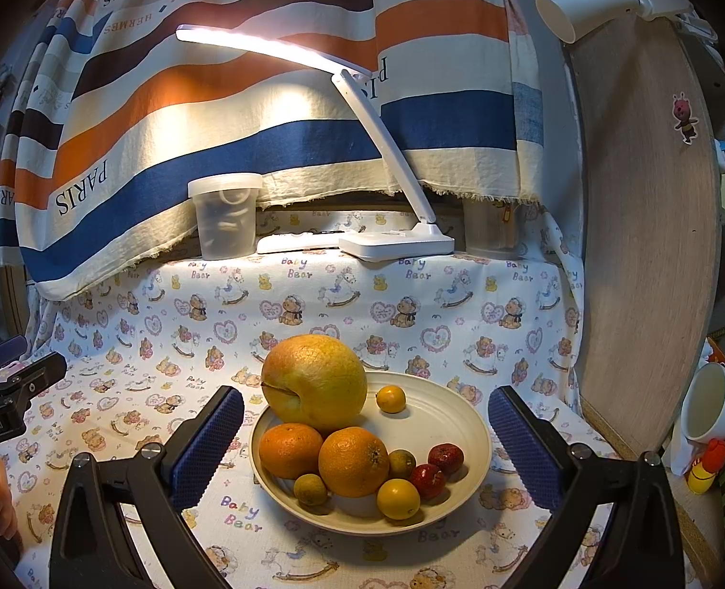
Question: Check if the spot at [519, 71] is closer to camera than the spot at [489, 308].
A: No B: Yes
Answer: B: Yes

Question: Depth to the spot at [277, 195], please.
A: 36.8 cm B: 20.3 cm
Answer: A: 36.8 cm

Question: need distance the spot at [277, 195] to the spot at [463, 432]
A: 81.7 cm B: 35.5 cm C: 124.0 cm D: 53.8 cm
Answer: B: 35.5 cm

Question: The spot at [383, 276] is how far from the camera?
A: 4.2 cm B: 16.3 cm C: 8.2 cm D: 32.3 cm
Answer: D: 32.3 cm

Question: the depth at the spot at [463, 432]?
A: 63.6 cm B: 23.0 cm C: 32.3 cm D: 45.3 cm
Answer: B: 23.0 cm

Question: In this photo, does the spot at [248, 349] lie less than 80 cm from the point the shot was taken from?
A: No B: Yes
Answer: B: Yes

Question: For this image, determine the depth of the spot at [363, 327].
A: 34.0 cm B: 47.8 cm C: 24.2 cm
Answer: A: 34.0 cm

